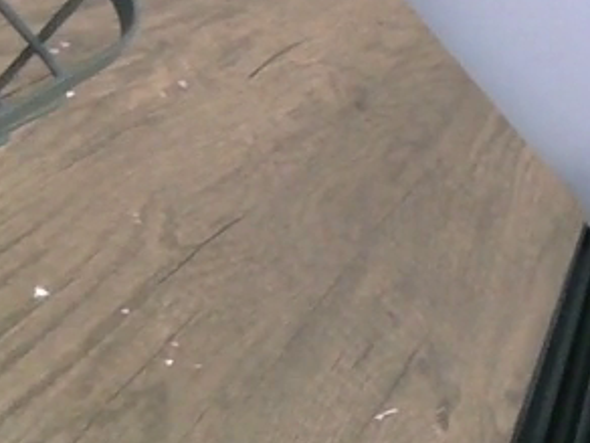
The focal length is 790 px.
* **front-most of the point at (166, 191), the point at (57, 69):** The point at (57, 69).
* **the point at (108, 98) depth from viewpoint:** 38.2 cm.
* **the point at (572, 213) vs the point at (342, 168) closest:** The point at (342, 168).
* **the point at (79, 112) observed depth:** 36.7 cm.
* **camera range to the point at (518, 104):** 69.1 cm.
